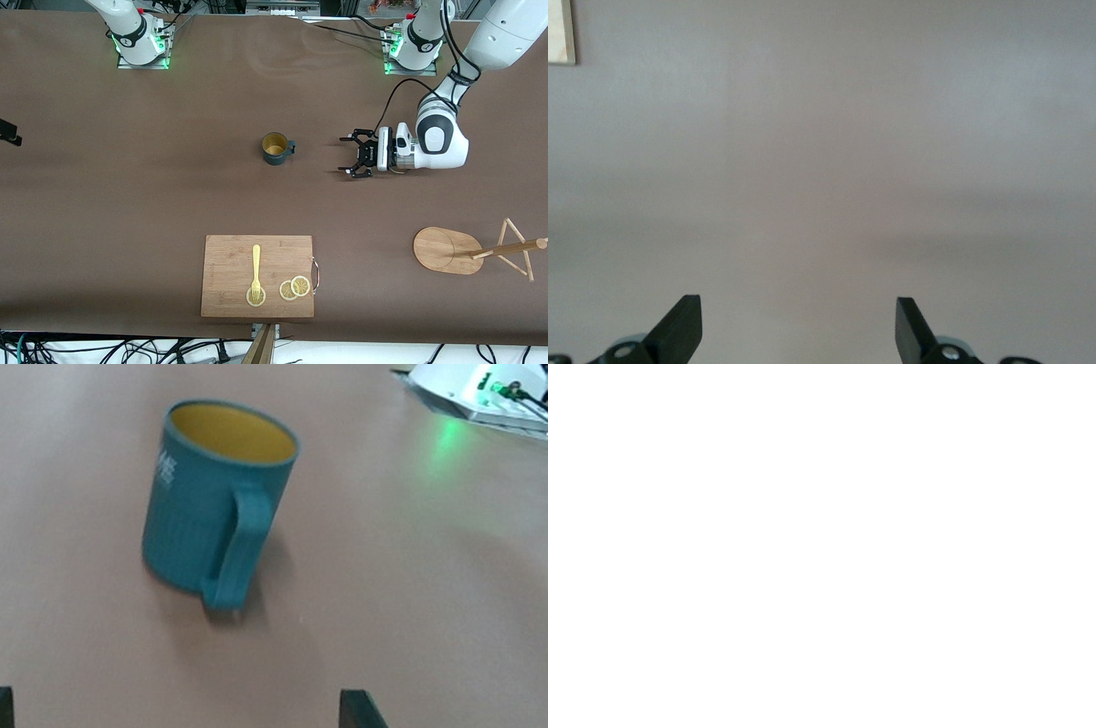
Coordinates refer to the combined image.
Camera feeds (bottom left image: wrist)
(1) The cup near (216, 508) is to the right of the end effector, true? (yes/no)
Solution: yes
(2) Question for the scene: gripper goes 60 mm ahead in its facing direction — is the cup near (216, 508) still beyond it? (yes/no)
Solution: yes
